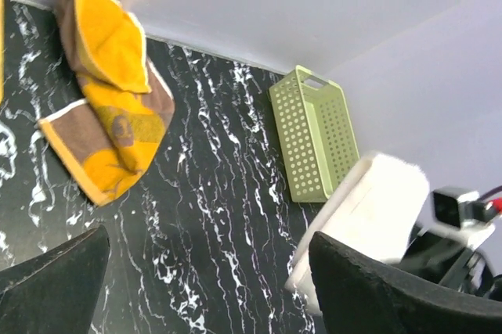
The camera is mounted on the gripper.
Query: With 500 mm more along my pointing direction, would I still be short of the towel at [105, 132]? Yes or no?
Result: no
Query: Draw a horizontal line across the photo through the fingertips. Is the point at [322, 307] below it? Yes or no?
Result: Yes.
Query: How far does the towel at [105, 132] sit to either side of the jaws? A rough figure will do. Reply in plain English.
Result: The lateral shift required before the jaws line up with the towel at [105, 132] is 14 cm left.
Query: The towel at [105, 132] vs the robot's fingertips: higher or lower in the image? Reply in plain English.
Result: In the image, the towel at [105, 132] appears higher than the robot's fingertips.
